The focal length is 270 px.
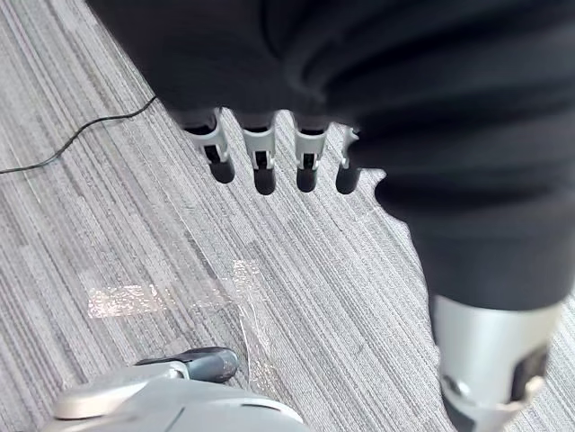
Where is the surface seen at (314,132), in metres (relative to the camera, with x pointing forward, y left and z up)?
(0.116, -0.008, 0.039)

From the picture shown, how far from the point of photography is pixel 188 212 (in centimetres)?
55.6

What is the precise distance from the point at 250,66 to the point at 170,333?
0.55 metres

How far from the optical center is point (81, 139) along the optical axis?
1.795 ft

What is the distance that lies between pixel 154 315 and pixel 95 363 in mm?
119

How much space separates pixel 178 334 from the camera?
1.673 ft

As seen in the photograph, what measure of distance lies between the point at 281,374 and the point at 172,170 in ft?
1.50

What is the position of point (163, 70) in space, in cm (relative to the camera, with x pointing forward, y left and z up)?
(6.4, 3.1, 3.6)

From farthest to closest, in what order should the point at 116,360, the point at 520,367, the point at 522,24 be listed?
the point at 116,360 → the point at 520,367 → the point at 522,24

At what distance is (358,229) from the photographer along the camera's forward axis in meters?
0.62

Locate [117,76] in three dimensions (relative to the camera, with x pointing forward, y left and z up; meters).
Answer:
(0.589, 0.383, 0.320)

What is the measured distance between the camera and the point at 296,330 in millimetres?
538

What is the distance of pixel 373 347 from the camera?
0.56m

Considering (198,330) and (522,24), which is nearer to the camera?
(522,24)

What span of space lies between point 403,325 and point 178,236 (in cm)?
50.3

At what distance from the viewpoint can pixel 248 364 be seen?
511 mm

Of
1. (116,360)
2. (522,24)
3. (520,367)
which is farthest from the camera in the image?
(116,360)

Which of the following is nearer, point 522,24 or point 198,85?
point 522,24

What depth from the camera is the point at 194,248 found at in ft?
1.78

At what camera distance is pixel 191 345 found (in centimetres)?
50.9

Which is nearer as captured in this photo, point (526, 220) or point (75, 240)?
point (526, 220)

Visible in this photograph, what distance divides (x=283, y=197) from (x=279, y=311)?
24.0cm

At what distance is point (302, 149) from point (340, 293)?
18.89 inches
